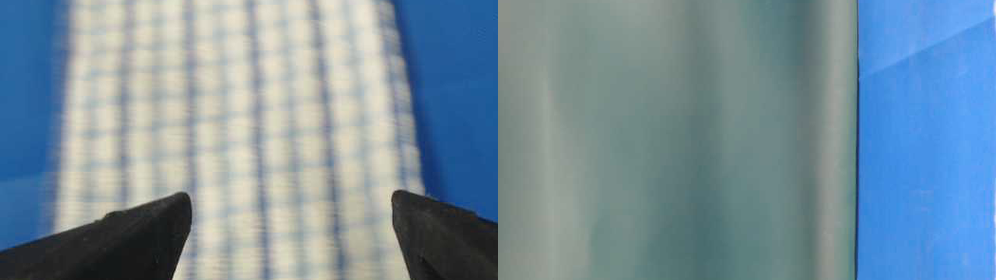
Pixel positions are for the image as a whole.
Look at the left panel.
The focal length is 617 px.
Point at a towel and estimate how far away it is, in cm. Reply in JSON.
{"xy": [238, 162], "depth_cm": 23.1}
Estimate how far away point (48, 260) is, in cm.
9.3
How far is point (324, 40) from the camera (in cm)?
24.5
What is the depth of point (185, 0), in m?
0.259
